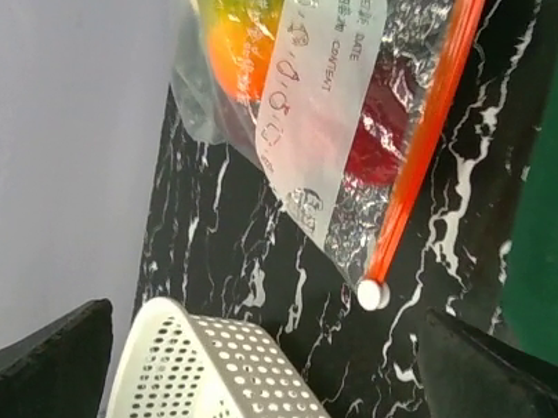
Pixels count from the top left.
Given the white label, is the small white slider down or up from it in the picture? down
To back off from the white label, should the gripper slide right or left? left
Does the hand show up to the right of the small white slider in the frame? no
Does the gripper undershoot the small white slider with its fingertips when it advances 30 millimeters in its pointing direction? yes
